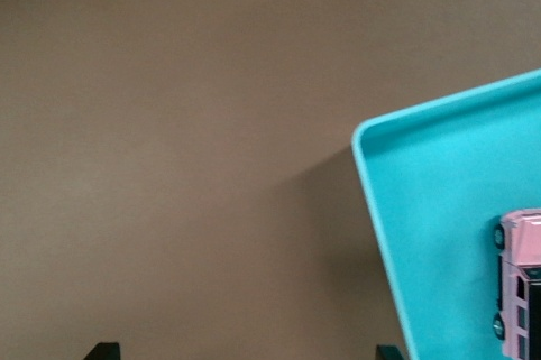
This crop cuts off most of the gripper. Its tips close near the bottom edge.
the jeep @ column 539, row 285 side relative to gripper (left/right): Right
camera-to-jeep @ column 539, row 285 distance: 33cm
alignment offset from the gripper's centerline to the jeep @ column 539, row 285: Right by 21cm; down by 3cm
